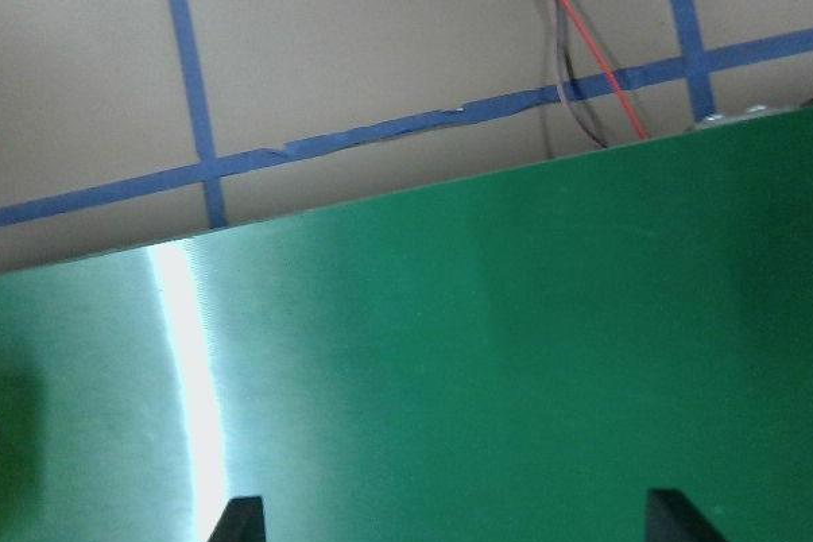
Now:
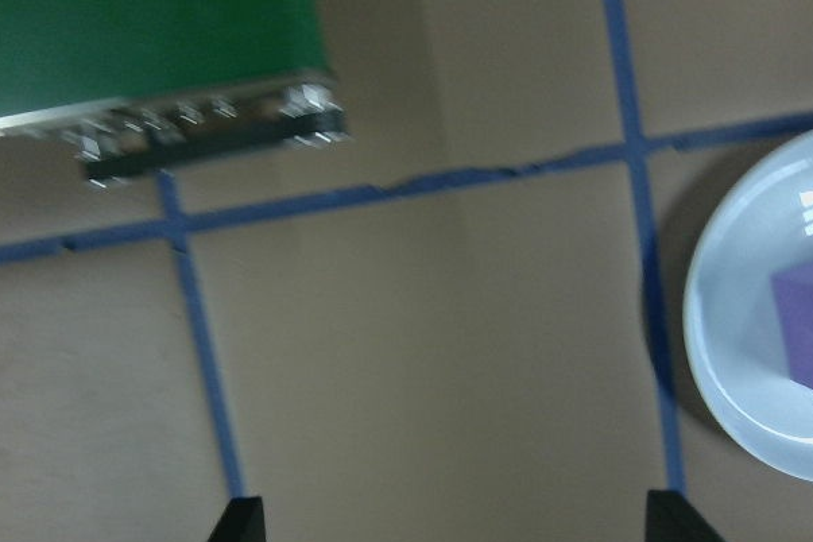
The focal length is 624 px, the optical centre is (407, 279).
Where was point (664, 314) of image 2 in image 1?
out of view
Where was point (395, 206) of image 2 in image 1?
out of view
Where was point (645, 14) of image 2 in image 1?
out of view
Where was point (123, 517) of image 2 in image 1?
out of view
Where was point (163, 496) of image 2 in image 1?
out of view
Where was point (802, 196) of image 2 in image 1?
out of view
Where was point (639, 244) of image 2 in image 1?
out of view
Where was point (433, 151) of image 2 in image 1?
out of view
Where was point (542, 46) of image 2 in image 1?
out of view
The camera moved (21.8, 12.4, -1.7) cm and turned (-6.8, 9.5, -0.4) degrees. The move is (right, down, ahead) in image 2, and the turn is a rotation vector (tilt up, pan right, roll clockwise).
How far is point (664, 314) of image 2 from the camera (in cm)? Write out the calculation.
In image 1: out of view, so can't triangulate
Depth ≈ 34.9 cm
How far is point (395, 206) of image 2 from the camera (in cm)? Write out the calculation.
In image 1: out of view, so can't triangulate
Depth ≈ 33.8 cm
